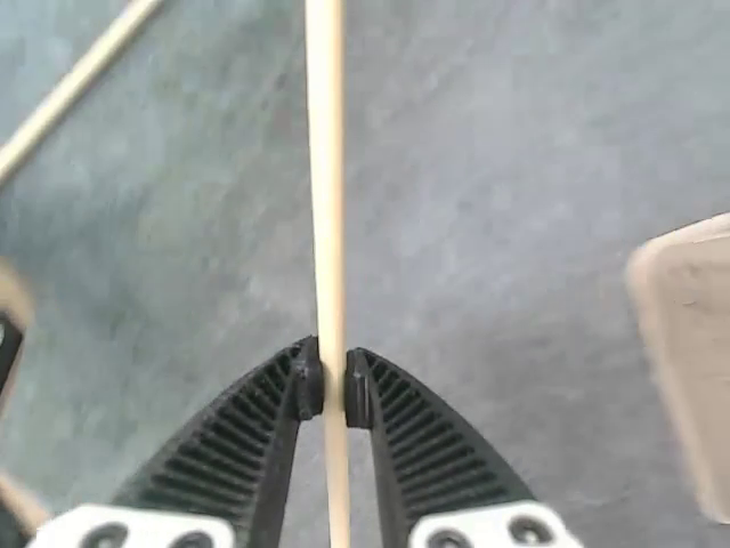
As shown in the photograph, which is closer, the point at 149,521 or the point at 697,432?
the point at 149,521

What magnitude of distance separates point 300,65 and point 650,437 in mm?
240

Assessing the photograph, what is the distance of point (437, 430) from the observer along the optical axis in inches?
3.97

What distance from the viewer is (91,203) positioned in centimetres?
23.1

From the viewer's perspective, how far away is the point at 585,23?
249mm

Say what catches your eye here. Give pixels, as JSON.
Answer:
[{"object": "held chopstick", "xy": [326, 170]}, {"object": "basket", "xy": [691, 343]}]

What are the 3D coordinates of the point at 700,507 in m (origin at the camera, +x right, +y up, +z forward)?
(0.163, -0.114, 0.247)

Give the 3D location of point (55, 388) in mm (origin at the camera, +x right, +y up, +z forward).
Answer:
(-132, -52, 225)

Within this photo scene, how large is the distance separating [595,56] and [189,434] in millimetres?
249

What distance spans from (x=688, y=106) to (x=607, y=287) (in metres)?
0.098

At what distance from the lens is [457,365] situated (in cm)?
24.0

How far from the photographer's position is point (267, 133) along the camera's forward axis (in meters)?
0.238

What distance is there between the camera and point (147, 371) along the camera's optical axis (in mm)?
230

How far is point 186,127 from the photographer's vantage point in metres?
0.235

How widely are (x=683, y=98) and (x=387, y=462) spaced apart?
25.0 centimetres

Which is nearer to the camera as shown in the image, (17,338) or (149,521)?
(149,521)

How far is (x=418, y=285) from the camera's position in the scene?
0.241m
